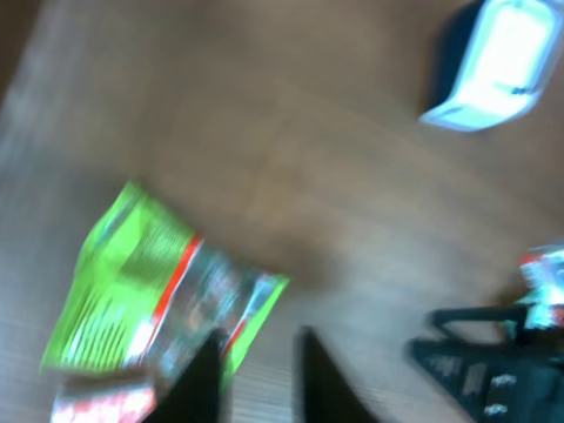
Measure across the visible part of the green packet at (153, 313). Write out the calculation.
True size ≈ 16.8 cm
Opposite edges: (75, 268), (239, 363)
Size in pixels = sqrt((239 - 75)^2 + (363 - 268)^2) = 190 px
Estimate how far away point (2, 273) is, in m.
0.293
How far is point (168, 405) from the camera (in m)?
0.061
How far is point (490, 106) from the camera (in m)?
0.379
